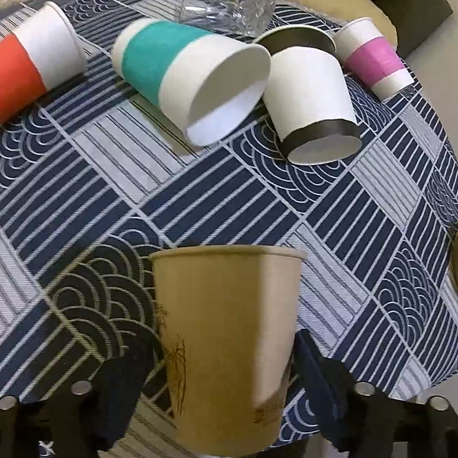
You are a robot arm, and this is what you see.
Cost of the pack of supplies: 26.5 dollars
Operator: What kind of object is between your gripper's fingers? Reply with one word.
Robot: Cup
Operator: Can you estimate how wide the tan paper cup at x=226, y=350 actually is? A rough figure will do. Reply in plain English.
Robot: To grasp the tan paper cup at x=226, y=350, the gripper must open about 5cm.
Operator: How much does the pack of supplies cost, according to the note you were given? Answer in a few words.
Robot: 26.5 dollars
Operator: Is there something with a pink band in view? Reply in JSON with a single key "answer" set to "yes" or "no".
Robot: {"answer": "yes"}
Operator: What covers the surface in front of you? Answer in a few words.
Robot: A patterned navy and white cloth
